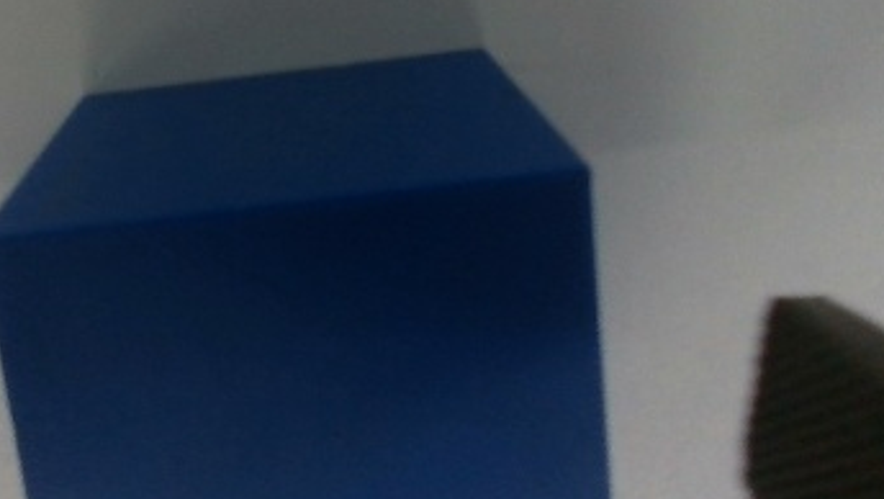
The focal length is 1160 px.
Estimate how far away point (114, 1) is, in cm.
14.2
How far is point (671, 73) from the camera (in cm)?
14.4
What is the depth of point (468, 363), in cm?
10.0
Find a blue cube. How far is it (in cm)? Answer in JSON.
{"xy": [289, 248], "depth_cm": 9.8}
